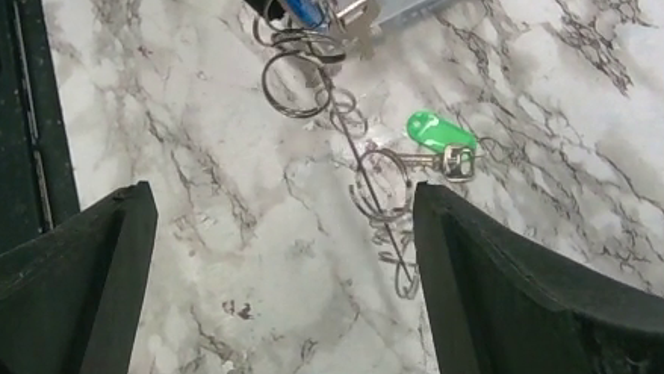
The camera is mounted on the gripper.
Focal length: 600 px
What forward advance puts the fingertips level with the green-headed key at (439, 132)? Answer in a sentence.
Looking down the gripper's axis, the fingertips are behind the green-headed key at (439, 132) by 17.2 centimetres.
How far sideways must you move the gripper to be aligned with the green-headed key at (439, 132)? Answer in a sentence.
The TCP must translate sideways to align with the green-headed key at (439, 132), by 9.8 centimetres right.
